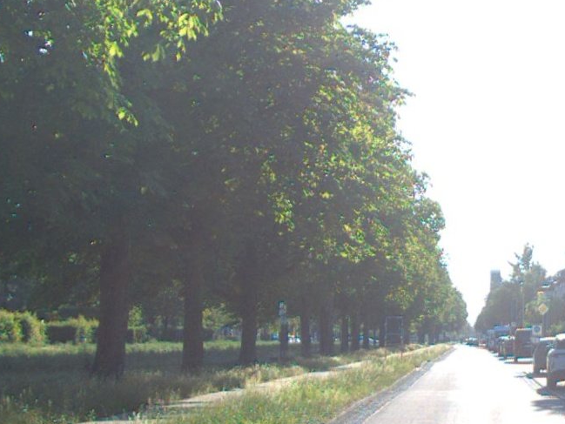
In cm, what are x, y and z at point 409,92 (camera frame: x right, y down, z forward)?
(275, -247, 3073)

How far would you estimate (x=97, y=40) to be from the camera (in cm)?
1798

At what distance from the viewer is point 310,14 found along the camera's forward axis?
1157 inches

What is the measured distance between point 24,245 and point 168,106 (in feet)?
13.4

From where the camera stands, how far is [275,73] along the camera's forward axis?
29026 mm

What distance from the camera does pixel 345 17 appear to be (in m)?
32.3

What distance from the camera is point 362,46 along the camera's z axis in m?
33.9

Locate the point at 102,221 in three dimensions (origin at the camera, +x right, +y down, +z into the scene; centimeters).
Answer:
(-330, 19, 2710)

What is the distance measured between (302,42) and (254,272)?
75.3 ft

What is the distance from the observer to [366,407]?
29.9 m

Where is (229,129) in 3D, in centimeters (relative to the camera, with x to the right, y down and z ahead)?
(-104, -158, 2900)

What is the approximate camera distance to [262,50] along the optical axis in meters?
29.7

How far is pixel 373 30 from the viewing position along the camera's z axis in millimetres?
31010

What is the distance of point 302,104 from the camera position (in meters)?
29.3
